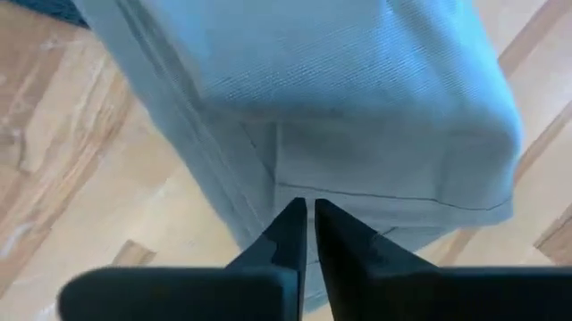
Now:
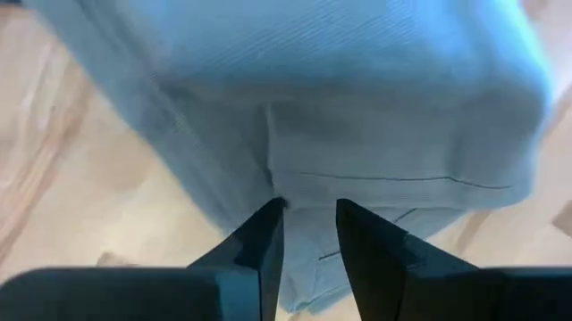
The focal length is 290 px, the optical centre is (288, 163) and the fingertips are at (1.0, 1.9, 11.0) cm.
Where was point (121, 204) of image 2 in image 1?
[147, 198]
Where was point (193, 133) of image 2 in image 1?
[216, 142]
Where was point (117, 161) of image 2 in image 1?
[148, 161]
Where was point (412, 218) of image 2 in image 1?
[399, 231]
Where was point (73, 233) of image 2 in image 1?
[104, 221]
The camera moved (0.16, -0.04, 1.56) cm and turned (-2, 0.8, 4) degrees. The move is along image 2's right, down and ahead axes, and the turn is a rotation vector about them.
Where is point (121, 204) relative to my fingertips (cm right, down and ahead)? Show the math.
Match in image 1: (147, 198)
Lens distortion: small
Without the rotation = (147, 198) rotated by (2, -0.8, -4) degrees = (145, 198)
Shift in x = 145 - 121 = 24 px
Pixels from centre = 145 - 288 = -143 px
Depth = (focal length * move right - pixels from centre * move ahead) / shift = (290 * 0.16 - (-143) * 1.56) / 24 = (46.4 - (-223.08)) / 24 = 269.48 / 24 = 11.2 cm
Right of the camera = (x - centre x) * depth / focal length = (121 - 288) * 11.2 / 290 = -6.4 cm
Down from the camera = (y - centre y) * depth / focal length = (204 - 163) * 11.2 / 290 = 1.6 cm
From the fingertips = (right, down, depth) - fingertips = (-6.4, 1.6, 11.2) - (1.0, 1.9, 11.0) = (-7.4, -0.3, 0.2) cm
Would the fingertips close on that exact spot? no
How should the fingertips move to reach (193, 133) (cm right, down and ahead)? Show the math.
Match in image 1: (216, 142)
Lens distortion: small
Without the rotation = (216, 142) rotated by (2, -0.8, -4) degrees = (210, 137)
Shift in x = 210 - 193 = 17 px
Pixels from centre = 210 - 288 = -78 px
Depth = (focal length * move right - pixels from centre * move ahead) / shift = (290 * 0.16 - (-78) * 1.56) / 17 = (46.4 - (-121.68)) / 17 = 168.08 / 17 = 9.9 cm
Right of the camera = (x - centre x) * depth / focal length = (193 - 288) * 9.9 / 290 = -3.2 cm
Down from the camera = (y - centre y) * depth / focal length = (133 - 163) * 9.9 / 290 = -1.0 cm
From the fingertips = (right, down, depth) - fingertips = (-3.2, -1.0, 9.9) - (1.0, 1.9, 11.0) = (-4.2, -2.9, -1.1) cm
Would the fingertips close on that exact spot? no
